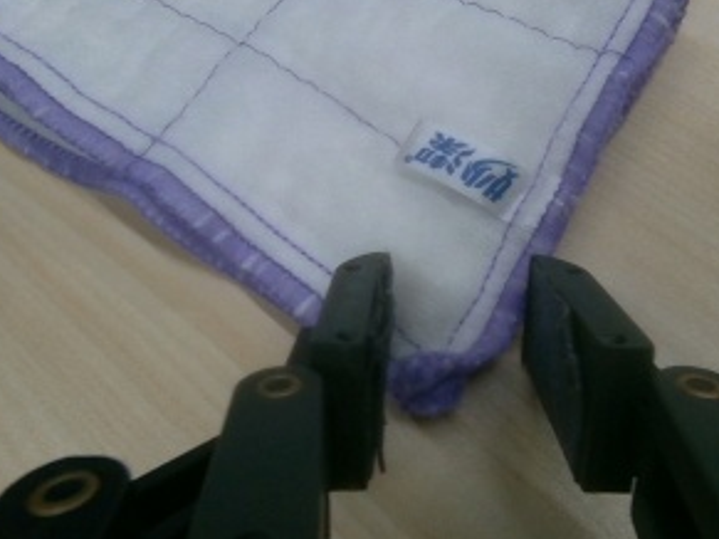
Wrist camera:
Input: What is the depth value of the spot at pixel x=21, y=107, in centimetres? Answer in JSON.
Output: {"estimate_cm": 14.0}
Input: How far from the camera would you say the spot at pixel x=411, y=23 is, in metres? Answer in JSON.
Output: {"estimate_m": 0.134}
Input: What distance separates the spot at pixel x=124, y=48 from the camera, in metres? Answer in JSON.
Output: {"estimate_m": 0.142}
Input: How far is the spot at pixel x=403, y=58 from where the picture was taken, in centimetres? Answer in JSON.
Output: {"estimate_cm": 13.0}
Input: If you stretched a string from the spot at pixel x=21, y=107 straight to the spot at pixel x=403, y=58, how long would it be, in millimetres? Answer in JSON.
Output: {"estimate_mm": 96}
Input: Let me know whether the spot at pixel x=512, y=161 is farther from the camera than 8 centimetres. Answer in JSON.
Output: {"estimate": true}
